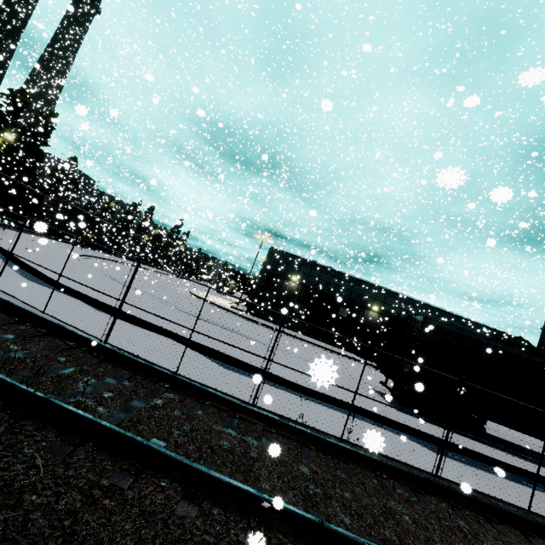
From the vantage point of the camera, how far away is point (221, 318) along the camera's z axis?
1977 cm

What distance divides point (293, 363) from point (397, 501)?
25.4 feet

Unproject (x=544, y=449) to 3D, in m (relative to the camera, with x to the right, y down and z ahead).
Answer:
(5.81, 3.77, 5.82)

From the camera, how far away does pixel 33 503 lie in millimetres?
2197

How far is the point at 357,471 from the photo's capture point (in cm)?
453

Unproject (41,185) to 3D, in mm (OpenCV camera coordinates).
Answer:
(-40566, -15315, 47812)

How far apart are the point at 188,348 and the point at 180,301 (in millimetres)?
12759

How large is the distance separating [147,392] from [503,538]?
5.98 m

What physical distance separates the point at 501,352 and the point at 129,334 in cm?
1274

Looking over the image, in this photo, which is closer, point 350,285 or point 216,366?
point 216,366

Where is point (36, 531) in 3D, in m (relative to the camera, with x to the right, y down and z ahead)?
(-1.76, 1.93, 2.03)

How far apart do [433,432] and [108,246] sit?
50.7 metres

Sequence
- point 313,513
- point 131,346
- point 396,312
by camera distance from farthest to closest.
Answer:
point 396,312
point 131,346
point 313,513

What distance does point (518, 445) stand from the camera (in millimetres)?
12102

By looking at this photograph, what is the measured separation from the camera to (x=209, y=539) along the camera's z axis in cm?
239

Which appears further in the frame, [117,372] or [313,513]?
[117,372]

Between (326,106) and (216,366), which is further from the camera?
(216,366)

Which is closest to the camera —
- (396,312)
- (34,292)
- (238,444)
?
(238,444)

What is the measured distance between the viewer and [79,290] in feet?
33.6

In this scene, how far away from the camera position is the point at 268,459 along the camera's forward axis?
3951 mm

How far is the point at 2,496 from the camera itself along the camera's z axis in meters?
2.17

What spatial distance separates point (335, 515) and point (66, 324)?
683 centimetres

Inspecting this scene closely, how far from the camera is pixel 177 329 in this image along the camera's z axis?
9.97 metres
